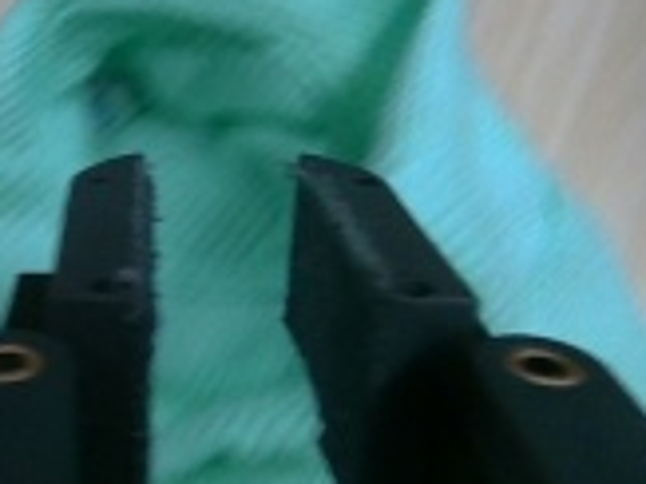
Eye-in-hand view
1. Determine whether pixel (41,128) is located at a distance greater than 22 centimeters from the camera. Yes or no?
No
2. How far is pixel (188,148) from where the picture was taken?
~17.5 centimeters
3. Camera-to-pixel (616,192) range?
~22.2 centimeters
